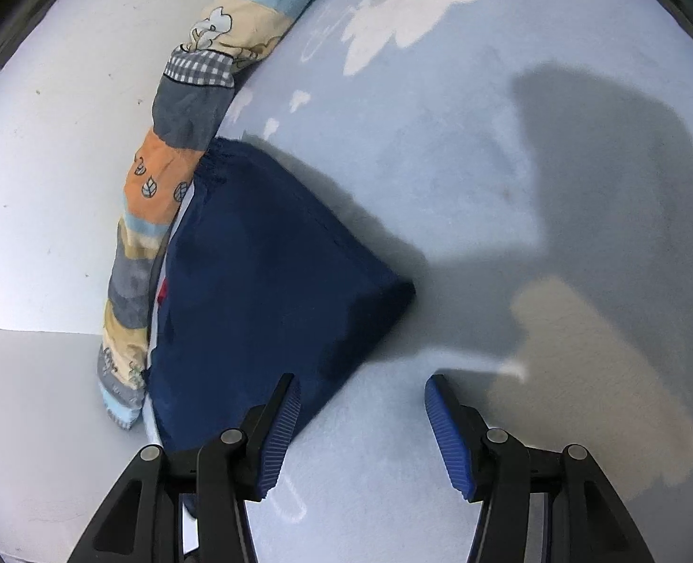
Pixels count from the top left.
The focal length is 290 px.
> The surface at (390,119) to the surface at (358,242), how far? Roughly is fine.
Estimated: 0.06 meters.
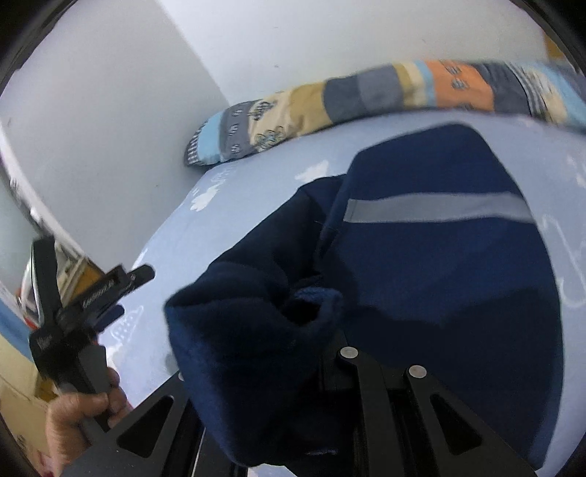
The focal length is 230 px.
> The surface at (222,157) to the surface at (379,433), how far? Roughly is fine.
Estimated: 0.79 meters.
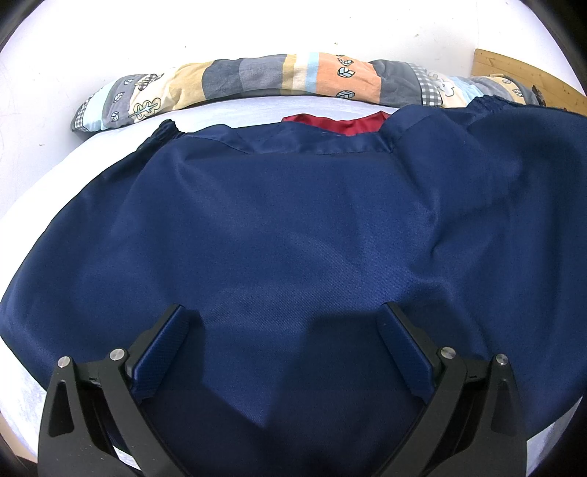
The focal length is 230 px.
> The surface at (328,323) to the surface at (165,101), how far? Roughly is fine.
Estimated: 0.69 meters.
